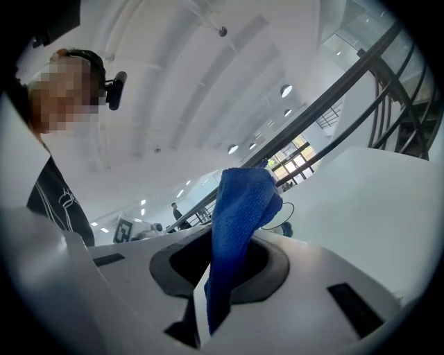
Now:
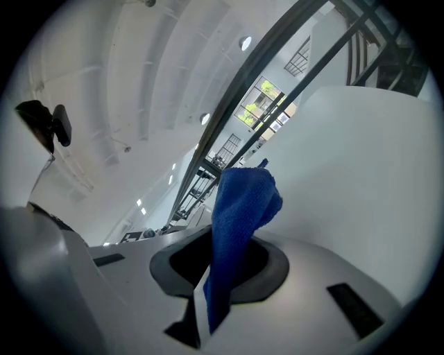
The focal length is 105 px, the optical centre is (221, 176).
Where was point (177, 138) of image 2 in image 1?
[201, 158]
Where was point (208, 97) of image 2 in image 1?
[240, 131]
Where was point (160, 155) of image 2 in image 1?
[181, 168]
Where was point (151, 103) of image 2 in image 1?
[191, 120]
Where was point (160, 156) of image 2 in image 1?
[181, 168]
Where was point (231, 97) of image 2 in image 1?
[281, 139]
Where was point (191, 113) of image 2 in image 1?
[222, 141]
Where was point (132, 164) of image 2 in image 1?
[154, 165]
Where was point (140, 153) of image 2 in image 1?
[165, 159]
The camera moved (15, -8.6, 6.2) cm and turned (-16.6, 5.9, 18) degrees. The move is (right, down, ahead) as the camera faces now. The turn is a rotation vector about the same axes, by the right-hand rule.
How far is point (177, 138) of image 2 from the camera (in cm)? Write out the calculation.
Same point in image 1: (201, 158)
Lens distortion: small
Without the rotation = (201, 158) rotated by (16.6, -5.9, -18) degrees = (177, 134)
Parallax in y = 134 - 138 = -4 px, too small to triangulate
Estimated depth ≈ 480.8 cm
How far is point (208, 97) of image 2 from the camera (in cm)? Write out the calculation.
Same point in image 1: (240, 131)
Lens distortion: too large to triangulate
Estimated depth ≈ 499.8 cm
